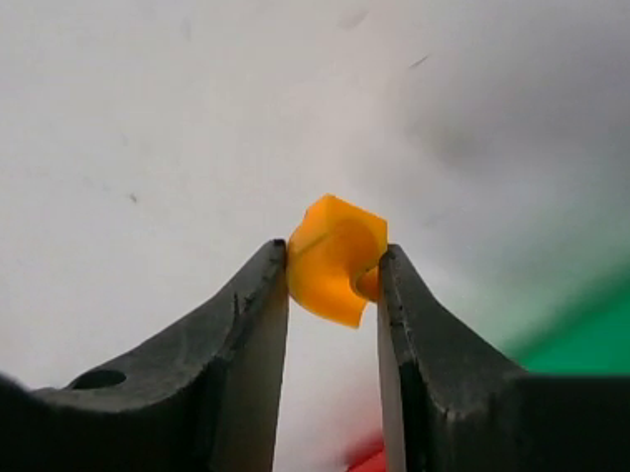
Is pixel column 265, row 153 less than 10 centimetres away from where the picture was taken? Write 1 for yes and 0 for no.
0

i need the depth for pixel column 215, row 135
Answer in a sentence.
The distance from the camera to pixel column 215, row 135 is 20.1 centimetres.

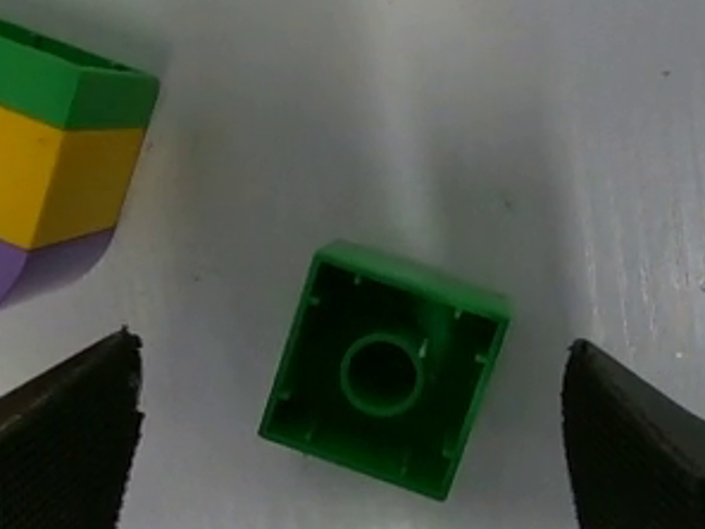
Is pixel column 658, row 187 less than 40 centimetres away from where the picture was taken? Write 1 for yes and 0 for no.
1

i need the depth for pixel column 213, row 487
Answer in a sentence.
The distance from the camera to pixel column 213, row 487 is 17.6 centimetres.

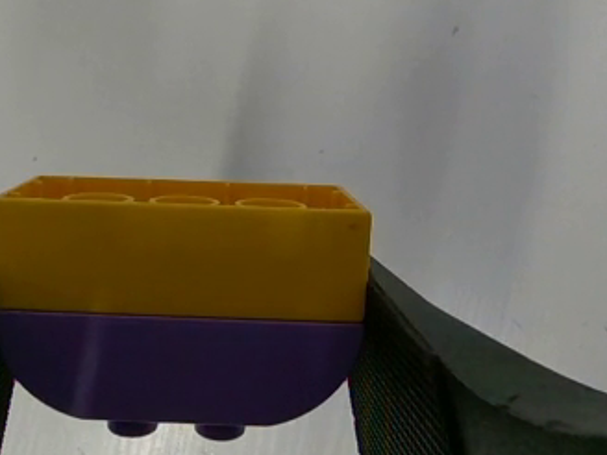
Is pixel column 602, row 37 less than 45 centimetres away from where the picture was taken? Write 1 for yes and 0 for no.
1

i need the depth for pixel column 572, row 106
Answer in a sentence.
The distance from the camera to pixel column 572, row 106 is 30.8 centimetres.

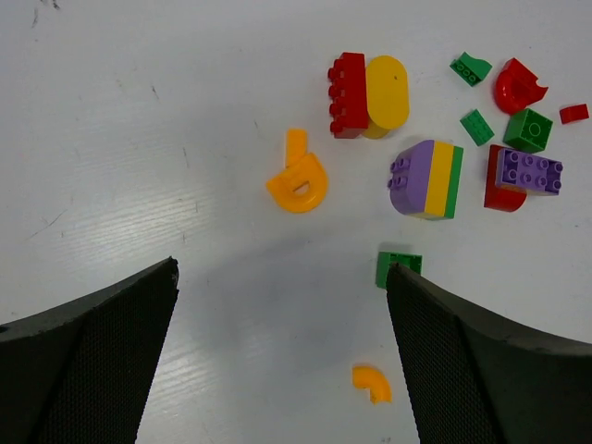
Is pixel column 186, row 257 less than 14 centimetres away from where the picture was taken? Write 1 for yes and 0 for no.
0

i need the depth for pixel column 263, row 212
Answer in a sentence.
The distance from the camera to pixel column 263, row 212 is 30.7 centimetres.

